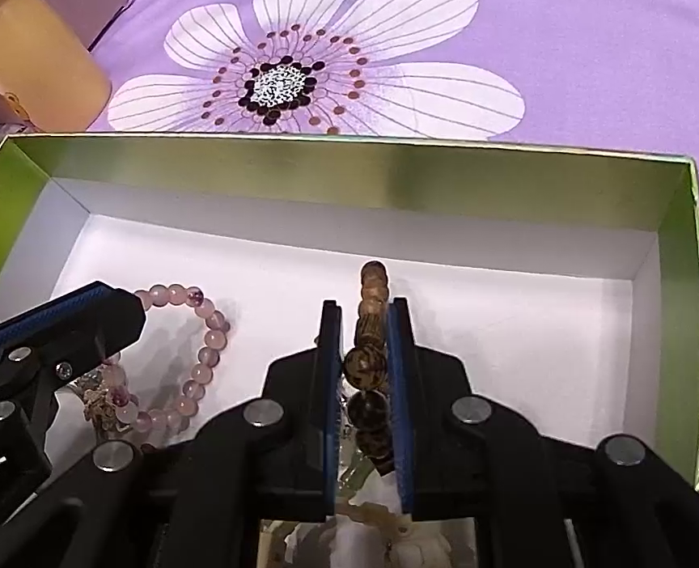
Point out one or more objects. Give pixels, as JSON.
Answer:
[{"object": "brown wooden bead bracelet", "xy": [367, 358]}]

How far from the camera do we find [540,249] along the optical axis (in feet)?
0.514

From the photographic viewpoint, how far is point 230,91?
10.62 inches

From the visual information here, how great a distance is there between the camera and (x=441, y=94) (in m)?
0.226

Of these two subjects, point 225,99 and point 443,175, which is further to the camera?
point 225,99

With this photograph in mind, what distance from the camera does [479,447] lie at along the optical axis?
77 mm

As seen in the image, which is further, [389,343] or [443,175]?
[443,175]

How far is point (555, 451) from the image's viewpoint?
3.03 inches

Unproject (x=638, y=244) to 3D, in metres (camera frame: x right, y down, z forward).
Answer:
(0.090, -0.009, 0.138)

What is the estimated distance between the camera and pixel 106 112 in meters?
0.300

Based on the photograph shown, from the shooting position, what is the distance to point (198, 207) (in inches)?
7.74

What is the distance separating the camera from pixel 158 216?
0.716 ft

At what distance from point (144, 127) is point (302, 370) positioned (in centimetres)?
24.2

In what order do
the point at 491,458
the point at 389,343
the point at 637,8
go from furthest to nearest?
the point at 637,8
the point at 389,343
the point at 491,458

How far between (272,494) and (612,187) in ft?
0.356

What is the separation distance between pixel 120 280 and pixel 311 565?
0.158 metres

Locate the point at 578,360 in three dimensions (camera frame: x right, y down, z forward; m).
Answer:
(0.078, 0.029, 0.158)

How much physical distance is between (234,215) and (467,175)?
100 millimetres
